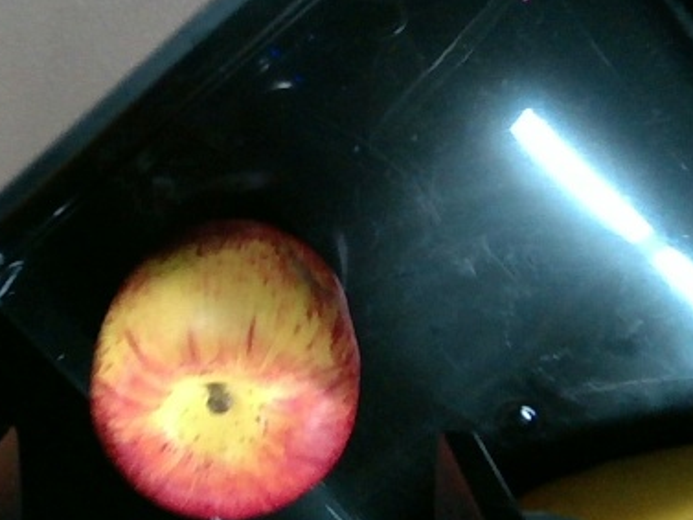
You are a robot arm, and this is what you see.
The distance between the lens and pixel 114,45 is 201 mm.
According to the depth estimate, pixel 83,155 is 204 mm from the camera.
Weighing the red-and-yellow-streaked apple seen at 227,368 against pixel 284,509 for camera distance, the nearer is the red-and-yellow-streaked apple seen at 227,368.
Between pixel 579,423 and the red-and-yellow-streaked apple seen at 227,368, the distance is 139 mm.
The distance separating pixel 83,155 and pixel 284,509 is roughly 140 mm.
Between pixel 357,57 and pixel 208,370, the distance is 101 mm.
